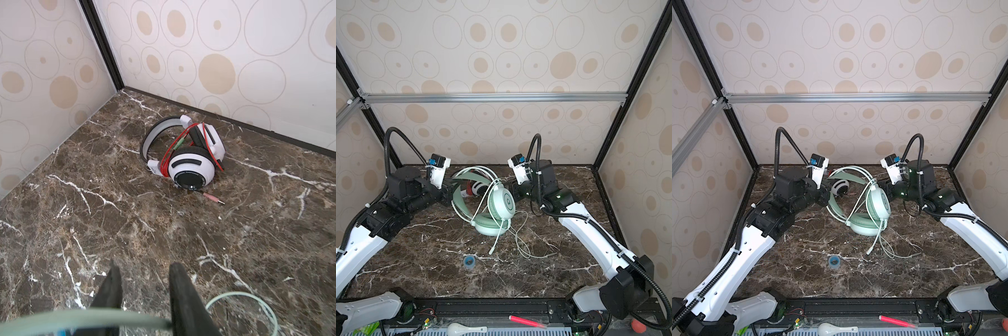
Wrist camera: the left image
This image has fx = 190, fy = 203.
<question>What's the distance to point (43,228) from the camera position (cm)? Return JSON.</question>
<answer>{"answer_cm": 46.2}</answer>
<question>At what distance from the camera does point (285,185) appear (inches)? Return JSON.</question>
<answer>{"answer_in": 16.7}</answer>
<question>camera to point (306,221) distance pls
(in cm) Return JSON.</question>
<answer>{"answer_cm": 38.0}</answer>
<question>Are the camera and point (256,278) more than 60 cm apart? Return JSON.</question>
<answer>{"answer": false}</answer>
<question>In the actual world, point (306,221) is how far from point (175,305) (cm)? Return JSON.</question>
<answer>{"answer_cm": 39.5}</answer>
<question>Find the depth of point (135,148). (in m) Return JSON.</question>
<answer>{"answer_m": 0.558}</answer>
